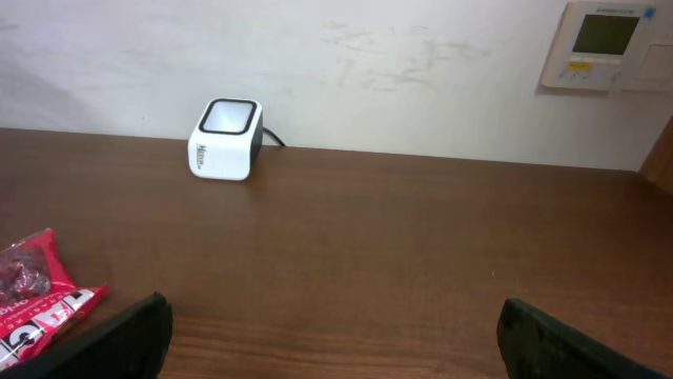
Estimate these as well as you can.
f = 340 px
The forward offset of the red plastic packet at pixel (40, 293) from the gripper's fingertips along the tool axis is 14.1 cm.
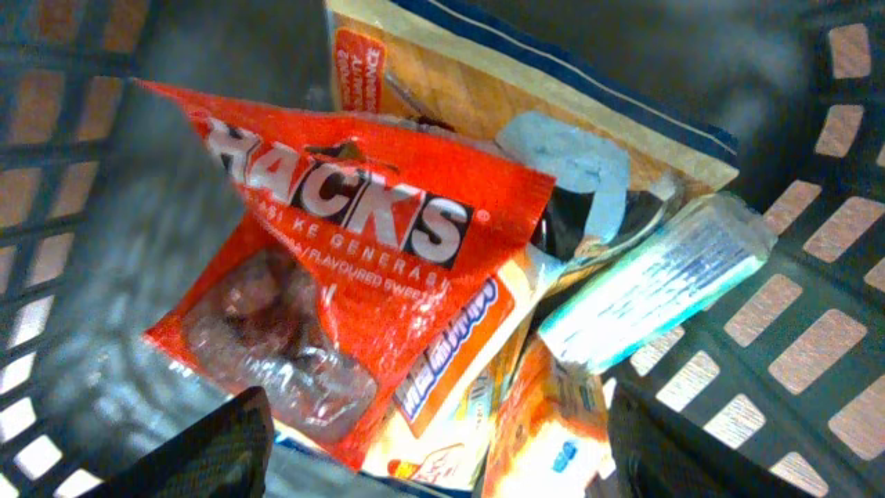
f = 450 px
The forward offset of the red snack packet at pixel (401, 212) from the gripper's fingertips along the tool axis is 5.4 cm.
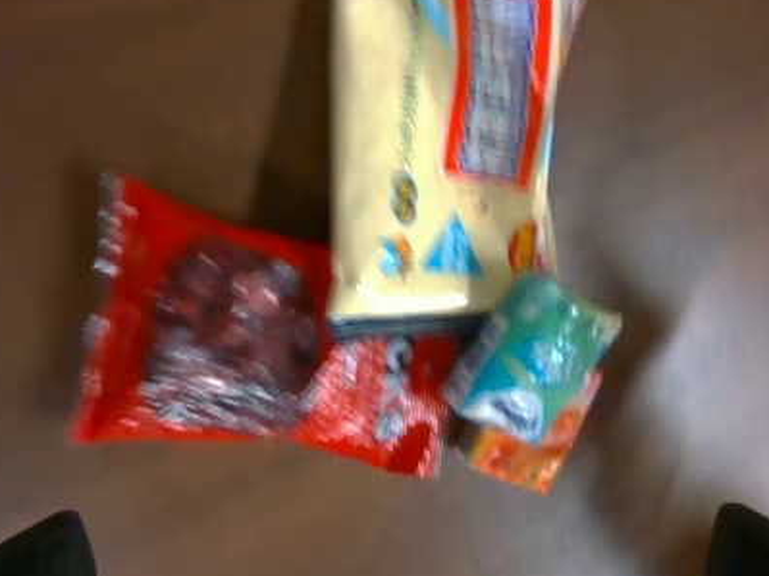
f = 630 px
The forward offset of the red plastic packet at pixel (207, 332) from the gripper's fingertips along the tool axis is 15.9 cm.
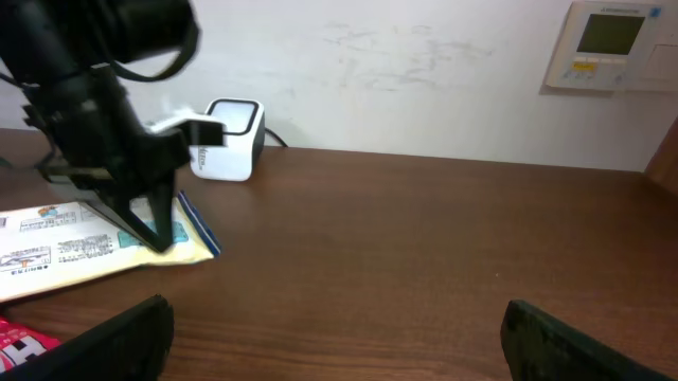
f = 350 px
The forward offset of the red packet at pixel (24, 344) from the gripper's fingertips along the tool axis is 9.8 cm.
